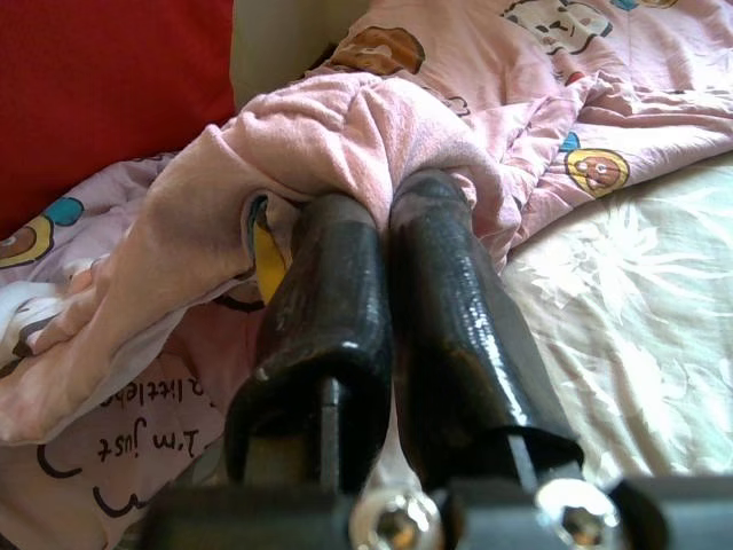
Query: What's the distance to point <138, 482> from the camera position? No need to be exact.
Result: About 13 inches from the camera.
Query: Out of point <151, 392> and point <55, 241>, which one is the farther away?
Result: Looks like point <55, 241>.
Query: What's the distance to point <144, 158> from the camera position? No need to be exact.
Result: Around 23 inches.
